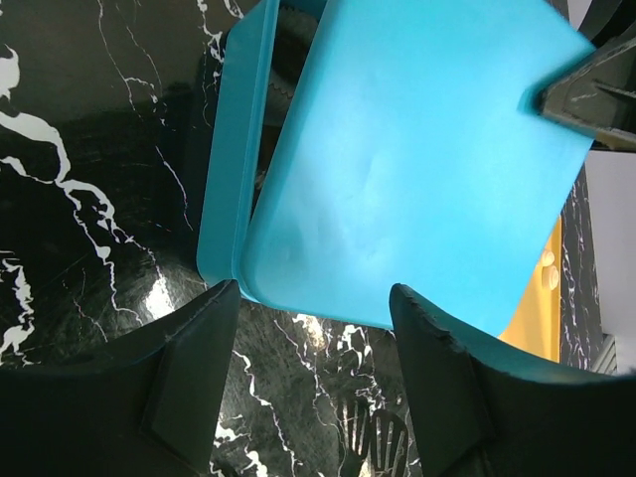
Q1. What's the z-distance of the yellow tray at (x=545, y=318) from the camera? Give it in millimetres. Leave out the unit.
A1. 563

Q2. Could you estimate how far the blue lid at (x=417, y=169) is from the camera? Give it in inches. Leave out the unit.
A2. 7

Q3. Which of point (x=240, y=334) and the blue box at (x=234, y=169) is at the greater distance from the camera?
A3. point (x=240, y=334)

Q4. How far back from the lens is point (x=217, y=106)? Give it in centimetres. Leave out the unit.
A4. 25

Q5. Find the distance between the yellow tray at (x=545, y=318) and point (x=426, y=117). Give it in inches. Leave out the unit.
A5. 20

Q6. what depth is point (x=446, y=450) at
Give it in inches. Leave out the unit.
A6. 3

